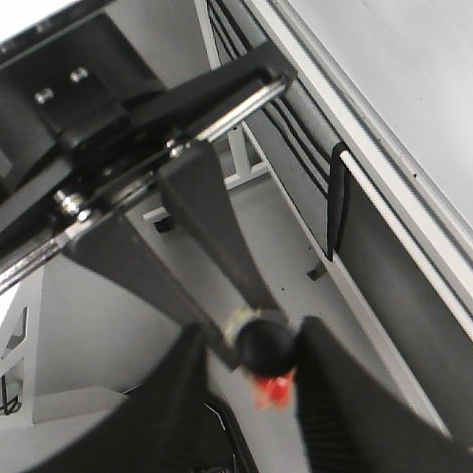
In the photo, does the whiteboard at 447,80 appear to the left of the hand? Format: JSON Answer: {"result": false}
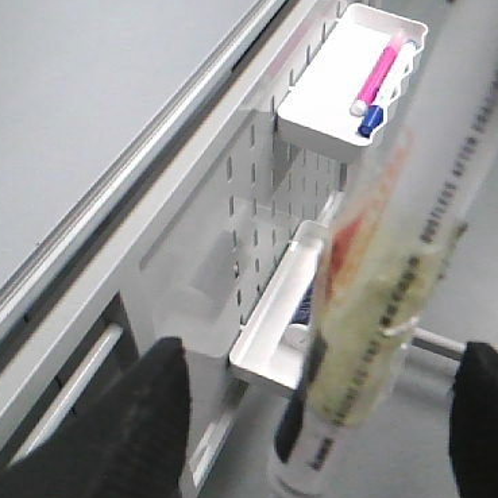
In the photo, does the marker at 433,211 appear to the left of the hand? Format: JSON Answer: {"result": false}
